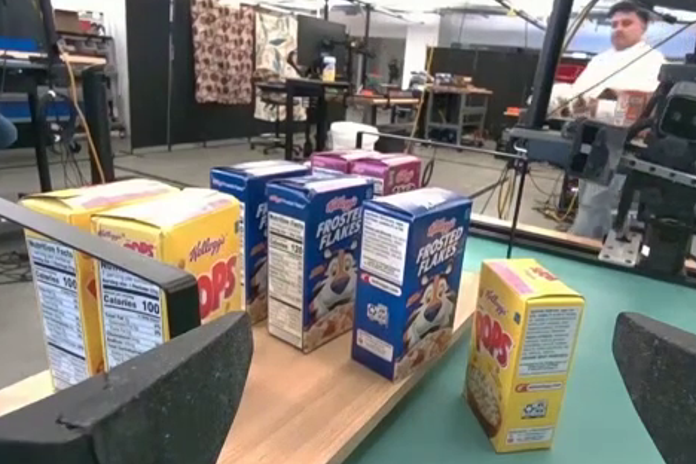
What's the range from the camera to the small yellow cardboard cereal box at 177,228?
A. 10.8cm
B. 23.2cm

B. 23.2cm

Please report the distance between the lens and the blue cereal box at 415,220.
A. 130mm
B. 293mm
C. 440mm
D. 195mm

B. 293mm

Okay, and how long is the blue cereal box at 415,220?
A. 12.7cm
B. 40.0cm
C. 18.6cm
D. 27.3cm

A. 12.7cm

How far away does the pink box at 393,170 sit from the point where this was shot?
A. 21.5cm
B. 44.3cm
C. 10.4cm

B. 44.3cm

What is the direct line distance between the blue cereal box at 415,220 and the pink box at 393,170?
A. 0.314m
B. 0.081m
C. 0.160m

C. 0.160m

